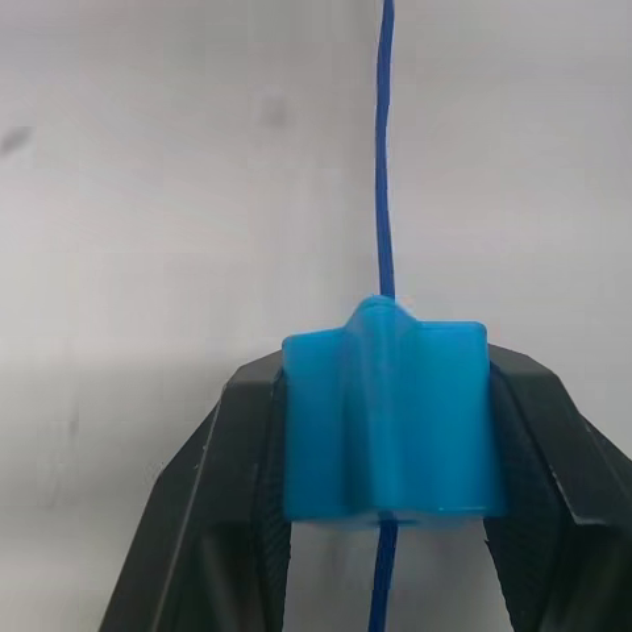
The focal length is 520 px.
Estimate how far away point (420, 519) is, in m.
0.07
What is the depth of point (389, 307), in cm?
7.7
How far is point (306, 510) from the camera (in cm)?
7.5
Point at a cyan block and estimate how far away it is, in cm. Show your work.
Location: (389, 424)
Opposite edges: (385, 297), (395, 517)
Size in the image = √((395 − 385)² + (517 − 297)²) = 220 px
Physical size ≈ 3.1 cm
Depth = focal length × physical size / size in the image = 520 × 3.1 / 220 = 7.3 cm
